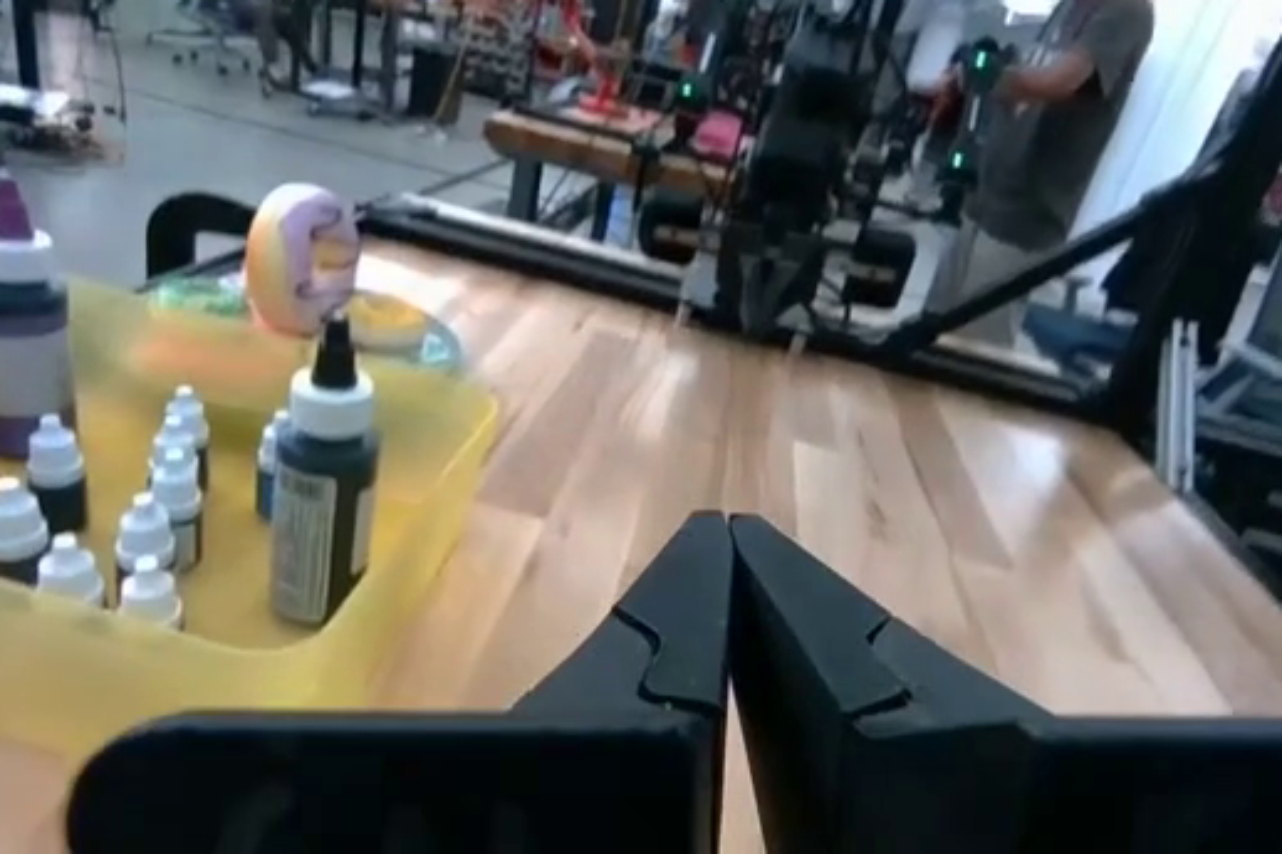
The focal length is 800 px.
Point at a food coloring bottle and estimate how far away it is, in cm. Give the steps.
Location: (325, 478)
Endpoints: (278, 466), (374, 474)
Size in pixels = √((374 - 278)² + (474 - 466)²) = 96 px
Real size ≈ 3.1 cm
Depth = focal length × real size / size in pixels = 800 × 3.1 / 96 = 25.8 cm
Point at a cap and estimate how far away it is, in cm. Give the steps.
Location: (55, 466)
Endpoints: (55, 414), (55, 486)
Size in pixels = 486 - 414 = 72 px
Real size ≈ 2.7 cm
Depth = focal length × real size / size in pixels = 800 × 2.7 / 72 = 30.0 cm
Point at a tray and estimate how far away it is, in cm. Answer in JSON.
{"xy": [28, 667], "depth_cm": 21.7}
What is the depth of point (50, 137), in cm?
314.0
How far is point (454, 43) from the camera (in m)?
3.895
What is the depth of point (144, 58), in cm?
469.0
